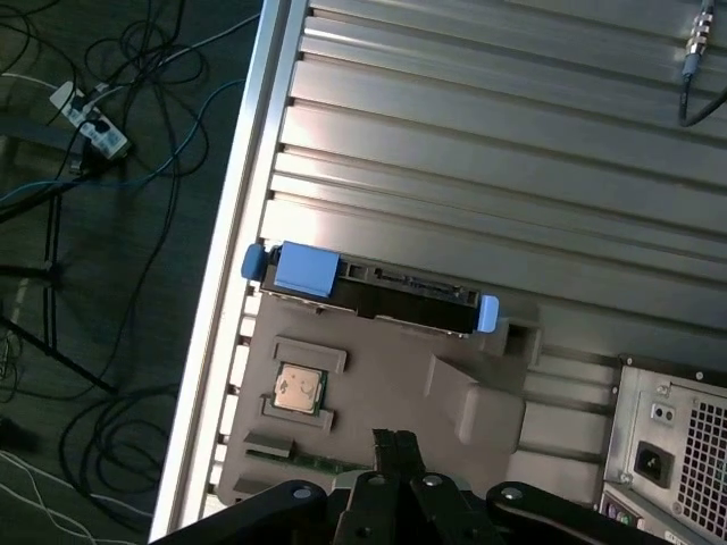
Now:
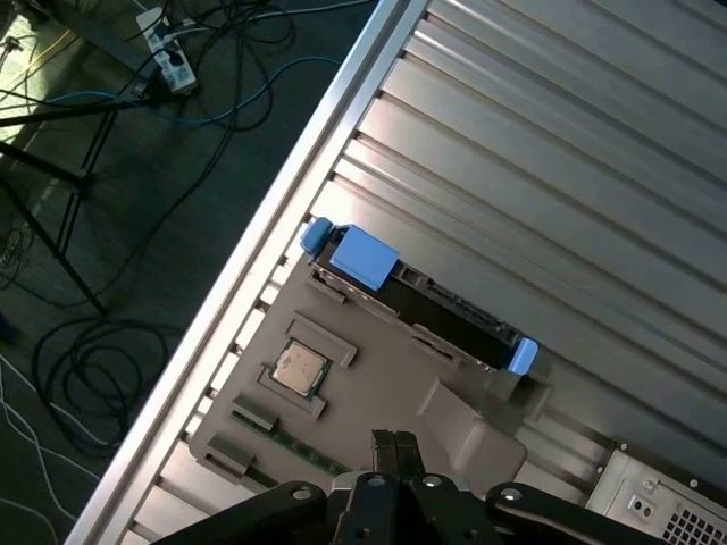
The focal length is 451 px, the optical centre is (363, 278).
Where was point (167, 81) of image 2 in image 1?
[100, 150]
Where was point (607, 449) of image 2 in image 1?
[615, 368]
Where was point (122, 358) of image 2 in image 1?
[145, 428]
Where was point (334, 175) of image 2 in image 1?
[273, 193]
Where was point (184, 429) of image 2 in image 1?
[209, 482]
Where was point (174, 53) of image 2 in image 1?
[98, 121]
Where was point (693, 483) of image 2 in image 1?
[699, 375]
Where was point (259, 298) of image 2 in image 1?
[239, 333]
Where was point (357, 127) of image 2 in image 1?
[279, 140]
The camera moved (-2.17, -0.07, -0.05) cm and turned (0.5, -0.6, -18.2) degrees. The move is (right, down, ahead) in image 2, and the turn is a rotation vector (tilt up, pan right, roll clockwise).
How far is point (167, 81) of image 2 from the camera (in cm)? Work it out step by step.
In image 1: (100, 150)
Lens distortion: small
Corrected for the turn = (100, 150) rotated by (-0.5, 0.6, 18.2) degrees = (159, 81)
Parallax in x = 159 - 167 = -8 px, too small to triangulate
Depth ~ 117.3 cm
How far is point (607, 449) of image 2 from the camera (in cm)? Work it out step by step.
In image 1: (615, 368)
Lens distortion: small
Corrected for the turn = (615, 368) rotated by (-0.5, 0.6, 18.2) degrees = (580, 448)
Parallax in x = 580 - 607 = -27 px
Pixels from centre = 580 - 363 = 217 px
Depth = (focal length * move right - pixels from centre * move ahead) / parallax = (451 * (-2.17) - 217 * (-0.05)) / (-27) = (-978.67 - (-10.85)) / (-27) = -967.82 / (-27) = 35.8 cm
